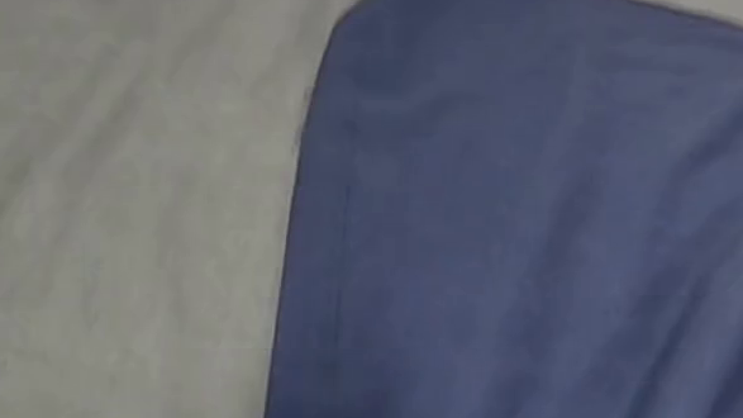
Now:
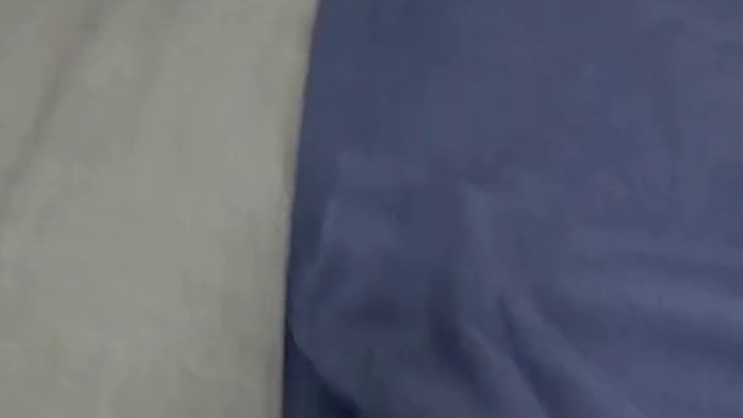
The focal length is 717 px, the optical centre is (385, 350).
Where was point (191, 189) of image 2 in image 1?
[96, 334]
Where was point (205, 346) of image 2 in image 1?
out of view
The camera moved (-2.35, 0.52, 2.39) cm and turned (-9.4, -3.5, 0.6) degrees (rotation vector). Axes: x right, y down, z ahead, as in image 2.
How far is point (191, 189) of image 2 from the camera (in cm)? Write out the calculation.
In image 1: (96, 334)
Lens distortion: too large to triangulate
Estimated depth ≈ 18.8 cm
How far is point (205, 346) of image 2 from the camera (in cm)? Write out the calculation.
In image 1: out of view, so can't triangulate
Estimated depth ≈ 16.9 cm
